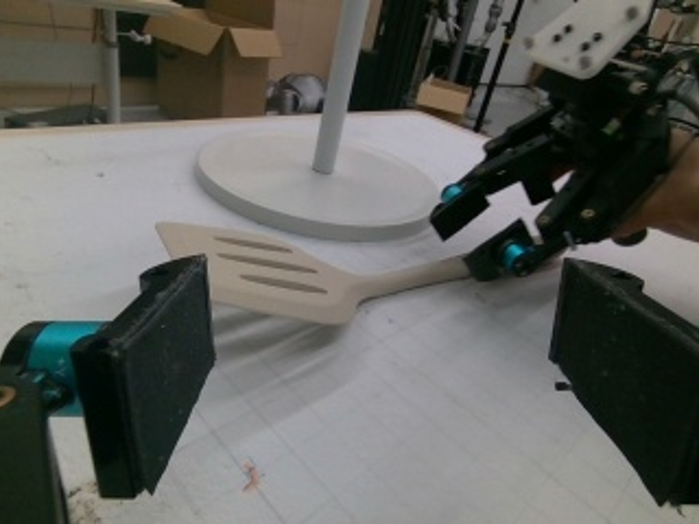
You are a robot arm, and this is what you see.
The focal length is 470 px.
Question: Tell me the distance from the viewpoint to the spot at pixel (215, 55). No need to be exact. Say it as you would aloud.
Answer: two hundred two centimetres

Question: Distance from the spot at pixel (464, 40) to the spot at pixel (472, 405)? No need to be exact. Say it as you would aloud.
Answer: three hundred fifty-three centimetres

Question: Compute the norm of the vector from the spot at pixel (527, 378) to the spot at pixel (328, 129). No need to be exact. Say it as you would aloud.
Answer: twenty-four centimetres

Question: Find the depth of the spot at pixel (612, 332). No need to be exact. Say it as you would aloud.
Answer: eight centimetres

Question: Find out if the spot at pixel (560, 267) is farther than 20 centimetres from the camera
Answer: yes

